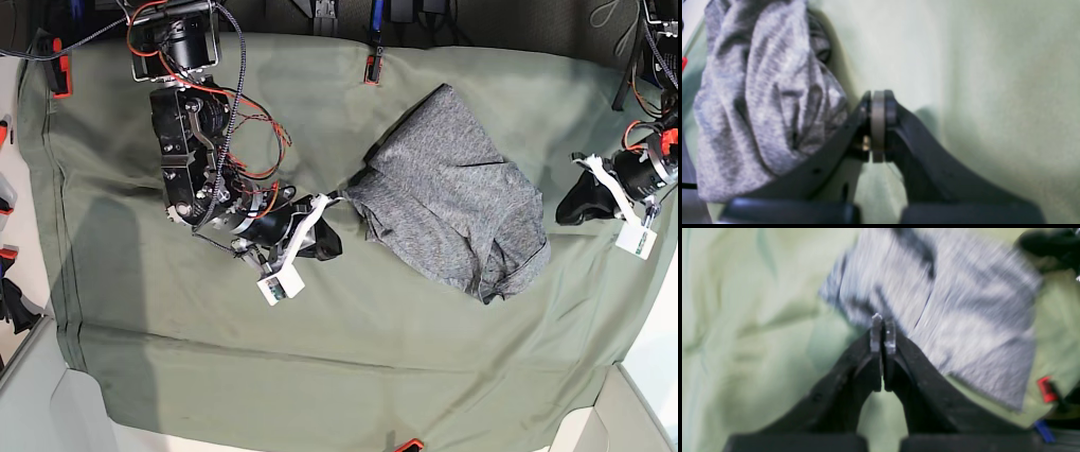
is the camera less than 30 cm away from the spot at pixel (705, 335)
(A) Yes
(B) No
A
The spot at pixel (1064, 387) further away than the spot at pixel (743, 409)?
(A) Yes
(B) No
A
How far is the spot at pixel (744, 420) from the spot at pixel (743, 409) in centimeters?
1.1 cm
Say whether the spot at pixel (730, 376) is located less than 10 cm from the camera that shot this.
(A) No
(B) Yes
A
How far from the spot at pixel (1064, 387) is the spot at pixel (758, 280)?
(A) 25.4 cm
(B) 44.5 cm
B
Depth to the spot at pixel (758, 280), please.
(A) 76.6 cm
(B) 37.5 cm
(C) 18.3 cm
C
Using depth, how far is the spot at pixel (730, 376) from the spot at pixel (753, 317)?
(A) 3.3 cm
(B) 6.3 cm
B
